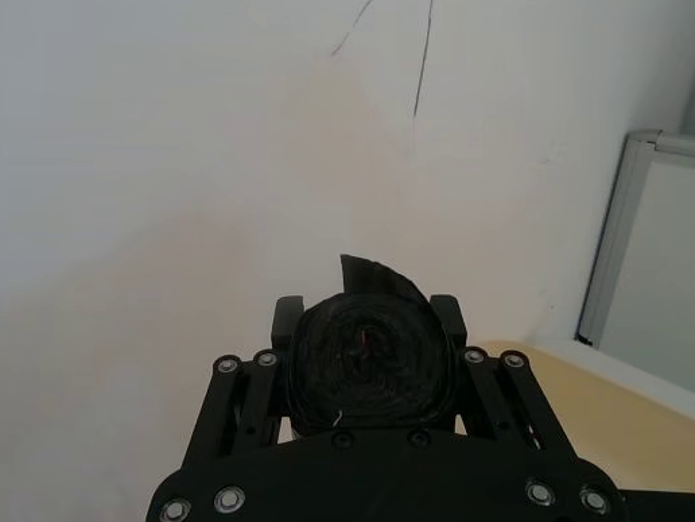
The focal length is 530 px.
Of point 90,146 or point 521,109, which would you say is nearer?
point 90,146

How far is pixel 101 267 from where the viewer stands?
21.2 cm

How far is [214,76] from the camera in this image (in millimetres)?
214

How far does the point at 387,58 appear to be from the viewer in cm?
28.0

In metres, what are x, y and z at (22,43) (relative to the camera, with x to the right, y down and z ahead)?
(-0.101, -0.067, 0.165)

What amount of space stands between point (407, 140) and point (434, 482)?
24.5cm

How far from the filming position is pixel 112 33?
18.2 cm

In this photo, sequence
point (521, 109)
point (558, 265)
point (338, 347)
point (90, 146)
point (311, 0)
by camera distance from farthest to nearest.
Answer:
point (558, 265)
point (521, 109)
point (311, 0)
point (90, 146)
point (338, 347)

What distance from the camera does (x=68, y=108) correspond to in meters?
0.181

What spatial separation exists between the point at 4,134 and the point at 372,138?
17.8cm

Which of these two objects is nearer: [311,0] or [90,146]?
[90,146]

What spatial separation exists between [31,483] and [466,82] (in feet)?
1.044

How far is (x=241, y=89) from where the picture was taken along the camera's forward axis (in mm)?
225

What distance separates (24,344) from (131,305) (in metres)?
0.042

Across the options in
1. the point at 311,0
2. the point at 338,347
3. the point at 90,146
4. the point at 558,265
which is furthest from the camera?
the point at 558,265

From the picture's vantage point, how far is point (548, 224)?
52.7cm

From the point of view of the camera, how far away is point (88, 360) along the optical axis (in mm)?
222

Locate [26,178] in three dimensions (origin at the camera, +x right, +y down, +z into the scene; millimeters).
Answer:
(-109, -28, 180)

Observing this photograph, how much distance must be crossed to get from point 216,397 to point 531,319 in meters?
0.502

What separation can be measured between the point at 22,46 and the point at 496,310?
439mm

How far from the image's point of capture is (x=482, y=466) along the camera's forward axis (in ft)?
0.340

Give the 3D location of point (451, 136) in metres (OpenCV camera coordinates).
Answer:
(0.069, -0.082, 0.349)

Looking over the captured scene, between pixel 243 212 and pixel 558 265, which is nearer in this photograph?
pixel 243 212
